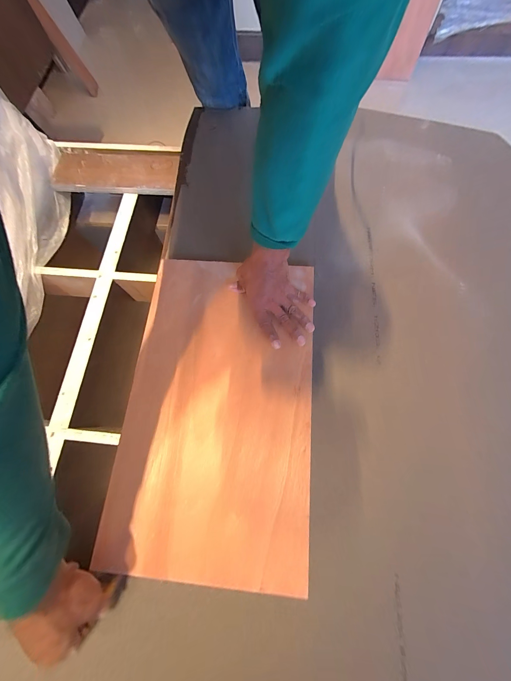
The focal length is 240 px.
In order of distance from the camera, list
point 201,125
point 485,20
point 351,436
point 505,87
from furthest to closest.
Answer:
point 505,87, point 485,20, point 201,125, point 351,436

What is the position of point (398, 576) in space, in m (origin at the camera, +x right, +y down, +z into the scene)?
(0.211, 0.349, 0.363)

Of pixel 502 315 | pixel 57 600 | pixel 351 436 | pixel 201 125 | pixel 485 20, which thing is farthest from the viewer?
pixel 485 20

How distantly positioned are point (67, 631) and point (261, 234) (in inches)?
20.21

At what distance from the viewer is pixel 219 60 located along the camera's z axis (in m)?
0.56

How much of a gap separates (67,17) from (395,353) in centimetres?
218.3

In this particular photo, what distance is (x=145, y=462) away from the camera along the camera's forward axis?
41.2cm

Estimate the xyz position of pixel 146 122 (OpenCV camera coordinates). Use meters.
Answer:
(-0.707, -1.412, 1.581)

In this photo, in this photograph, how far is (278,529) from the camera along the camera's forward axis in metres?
0.38

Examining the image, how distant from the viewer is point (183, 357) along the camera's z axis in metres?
0.47

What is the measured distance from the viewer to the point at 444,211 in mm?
576

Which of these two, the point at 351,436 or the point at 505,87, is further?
the point at 505,87

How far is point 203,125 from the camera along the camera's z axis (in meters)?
0.65

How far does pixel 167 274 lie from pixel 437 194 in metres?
0.65

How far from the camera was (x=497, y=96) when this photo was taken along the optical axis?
120.8 cm

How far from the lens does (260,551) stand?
36.8cm

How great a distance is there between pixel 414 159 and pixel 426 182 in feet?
0.27

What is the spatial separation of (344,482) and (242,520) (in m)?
0.17

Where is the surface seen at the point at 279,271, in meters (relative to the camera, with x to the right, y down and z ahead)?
(0.041, -0.118, 0.416)

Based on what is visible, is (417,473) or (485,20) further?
(485,20)

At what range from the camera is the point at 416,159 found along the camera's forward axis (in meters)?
0.61

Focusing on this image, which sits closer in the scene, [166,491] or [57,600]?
[57,600]

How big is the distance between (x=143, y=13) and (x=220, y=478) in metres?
2.46
